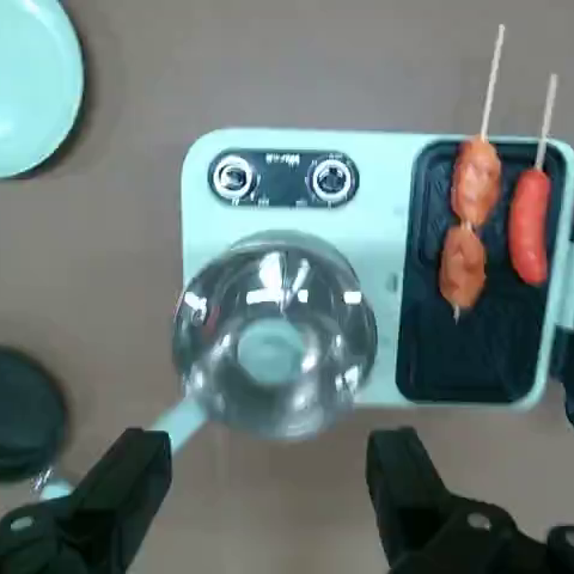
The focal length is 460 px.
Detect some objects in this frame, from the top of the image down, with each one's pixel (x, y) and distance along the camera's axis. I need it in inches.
1. meat skewer: [475, 189]; 15.4 in
2. meat skewer: [527, 212]; 15.7 in
3. glass pot lid: [275, 336]; 12.7 in

